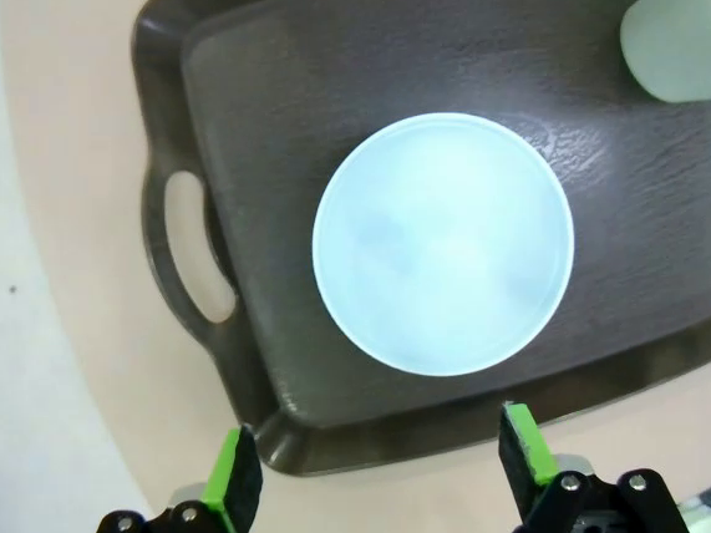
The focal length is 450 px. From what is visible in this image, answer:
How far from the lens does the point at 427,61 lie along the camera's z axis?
0.228m

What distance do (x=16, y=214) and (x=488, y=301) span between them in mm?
304

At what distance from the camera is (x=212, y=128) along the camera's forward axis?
230mm

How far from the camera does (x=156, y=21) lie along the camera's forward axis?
21.2 cm

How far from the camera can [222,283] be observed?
0.248 metres

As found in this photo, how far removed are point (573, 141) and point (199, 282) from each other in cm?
23.4

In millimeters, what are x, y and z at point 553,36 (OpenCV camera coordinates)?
(119, -136, 228)

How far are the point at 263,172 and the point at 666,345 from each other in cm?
28.5

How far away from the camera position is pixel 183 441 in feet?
0.870

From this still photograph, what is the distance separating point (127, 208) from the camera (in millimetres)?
234

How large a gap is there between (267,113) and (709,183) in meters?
0.305

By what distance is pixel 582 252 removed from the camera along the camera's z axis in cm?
25.5

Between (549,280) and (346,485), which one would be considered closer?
(549,280)

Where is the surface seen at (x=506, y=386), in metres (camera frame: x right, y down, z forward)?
(0.095, 0.075, 0.266)

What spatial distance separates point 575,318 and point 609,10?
202 mm

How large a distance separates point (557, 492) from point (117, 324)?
251mm

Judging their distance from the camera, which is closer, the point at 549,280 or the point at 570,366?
the point at 549,280

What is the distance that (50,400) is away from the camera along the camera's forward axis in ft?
0.965

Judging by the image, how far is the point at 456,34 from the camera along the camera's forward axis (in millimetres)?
226

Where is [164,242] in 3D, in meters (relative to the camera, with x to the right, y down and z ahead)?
(-0.108, -0.014, 0.240)
